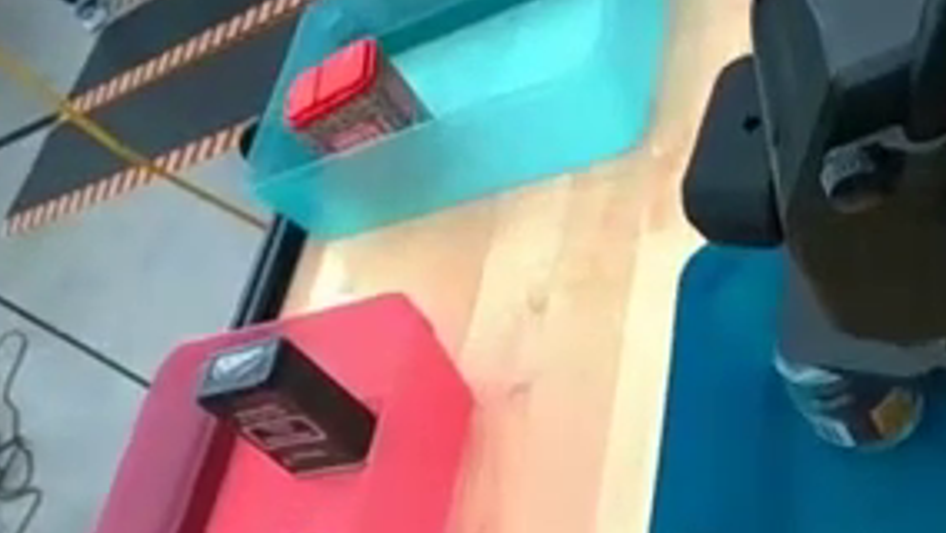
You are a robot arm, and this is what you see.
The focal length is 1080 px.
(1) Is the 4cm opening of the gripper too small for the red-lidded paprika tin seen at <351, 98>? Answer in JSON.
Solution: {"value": true}
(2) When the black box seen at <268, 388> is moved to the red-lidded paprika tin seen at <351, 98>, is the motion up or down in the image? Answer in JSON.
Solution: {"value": "up"}
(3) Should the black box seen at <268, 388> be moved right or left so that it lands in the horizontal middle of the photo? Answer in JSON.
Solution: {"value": "right"}
